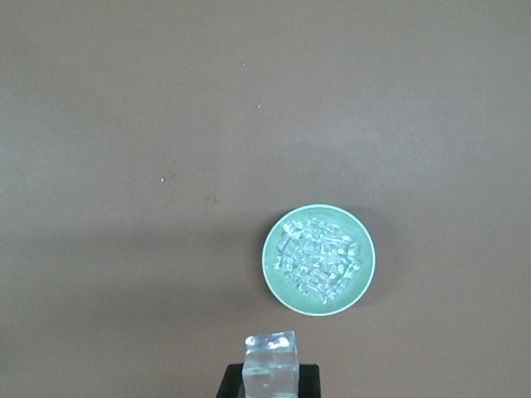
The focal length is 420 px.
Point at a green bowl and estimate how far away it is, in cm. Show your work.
Pixel: (287, 292)
Opposite edges: (262, 260), (374, 260)
Apparent span = 374 - 262 = 112 px
Real span ≈ 13.6 cm
Distance from the camera = focal length × real span / apparent span = 420 × 13.6 / 112 = 51.0 cm
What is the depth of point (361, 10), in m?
0.513
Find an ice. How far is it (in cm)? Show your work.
Pixel: (271, 368)
Opposite edges: (242, 374), (297, 374)
Apparent span = 297 - 242 = 55 px
Real span ≈ 1.9 cm
Distance from the camera = focal length × real span / apparent span = 420 × 1.9 / 55 = 14.5 cm
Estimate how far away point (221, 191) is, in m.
0.540
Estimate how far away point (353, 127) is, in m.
0.530
